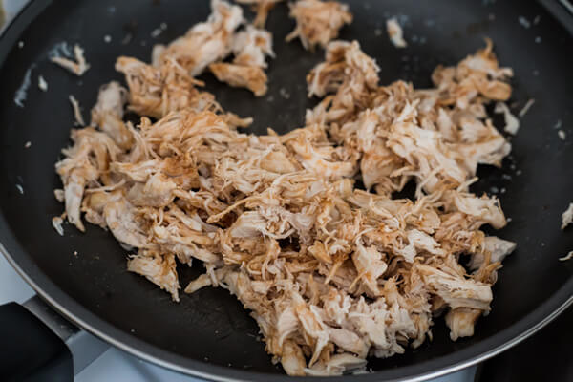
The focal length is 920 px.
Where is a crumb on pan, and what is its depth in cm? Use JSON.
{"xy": [72, 64], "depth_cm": 41.7}
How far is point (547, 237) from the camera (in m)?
0.38
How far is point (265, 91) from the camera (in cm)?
42.9
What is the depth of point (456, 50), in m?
0.45
